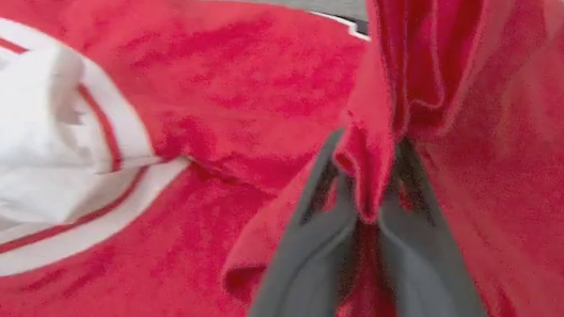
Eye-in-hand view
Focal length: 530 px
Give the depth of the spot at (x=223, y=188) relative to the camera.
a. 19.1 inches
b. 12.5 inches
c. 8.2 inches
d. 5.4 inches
c

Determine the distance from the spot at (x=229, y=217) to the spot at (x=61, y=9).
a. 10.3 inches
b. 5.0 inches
b

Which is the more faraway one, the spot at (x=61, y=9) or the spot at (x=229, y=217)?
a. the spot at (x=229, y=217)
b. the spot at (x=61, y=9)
b

